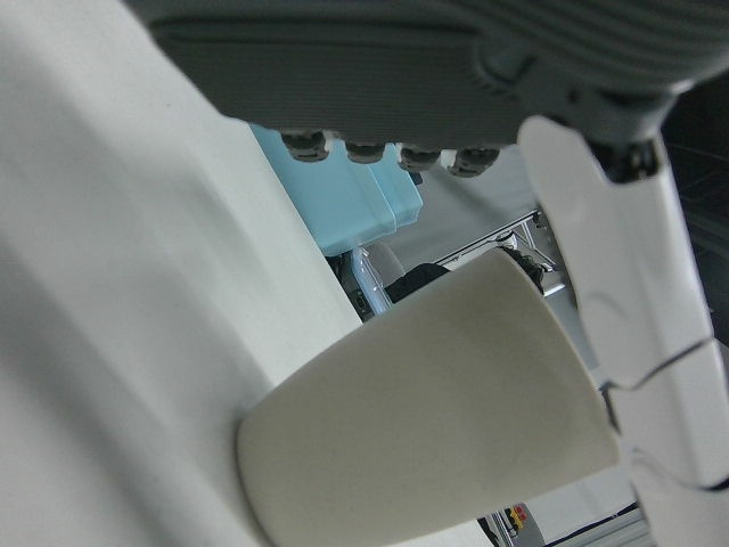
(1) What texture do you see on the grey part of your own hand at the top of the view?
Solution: Fine parallel ridges
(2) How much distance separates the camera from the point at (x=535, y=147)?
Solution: I'd estimate 79 millimeters.
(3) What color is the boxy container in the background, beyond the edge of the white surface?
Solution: Light blue
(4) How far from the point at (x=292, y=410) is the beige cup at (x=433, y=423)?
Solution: They're about 42 millimeters apart.
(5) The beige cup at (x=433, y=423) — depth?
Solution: I'd estimate 128 millimeters.
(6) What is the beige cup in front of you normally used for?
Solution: It is normally used for holding a drink.
